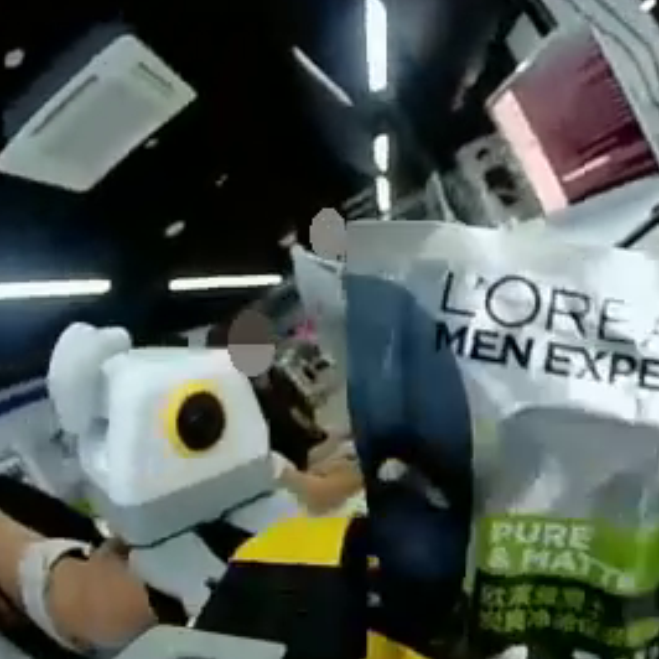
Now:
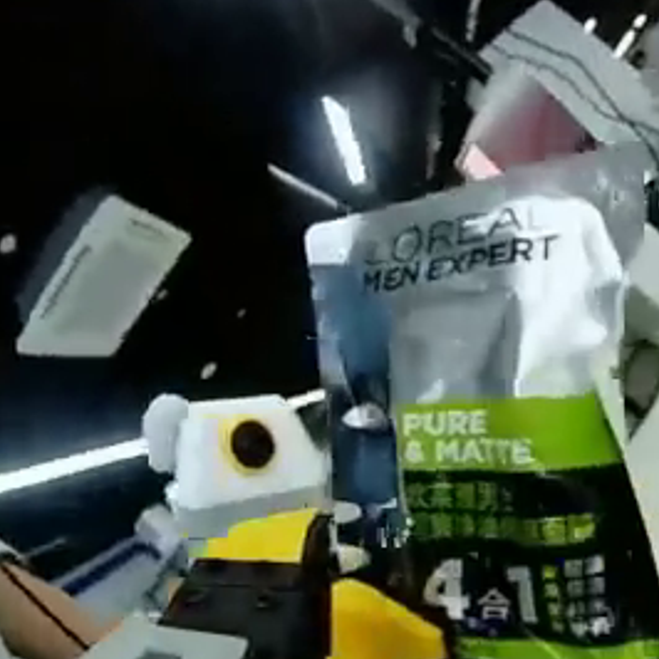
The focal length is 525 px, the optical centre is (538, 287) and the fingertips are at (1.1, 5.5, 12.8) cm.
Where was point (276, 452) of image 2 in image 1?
[225, 428]
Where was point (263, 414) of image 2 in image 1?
[217, 383]
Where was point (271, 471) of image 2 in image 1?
[217, 451]
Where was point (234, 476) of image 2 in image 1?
[175, 457]
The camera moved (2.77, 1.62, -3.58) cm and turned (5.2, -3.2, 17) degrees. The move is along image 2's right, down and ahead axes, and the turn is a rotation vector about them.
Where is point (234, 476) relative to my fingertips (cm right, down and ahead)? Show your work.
Match in image 1: (175, 457)
Lens distortion: too large to triangulate
Depth by eye ≈ 18.7 cm
Right of the camera ≈ -13.1 cm
Down from the camera ≈ 8.1 cm
Offset = (right, down, depth) - fingertips = (-13.1, 8.1, 18.7) - (1.1, 5.5, 12.8) = (-14.2, 2.6, 5.9) cm
If I closed now, would that point be between the fingertips? no
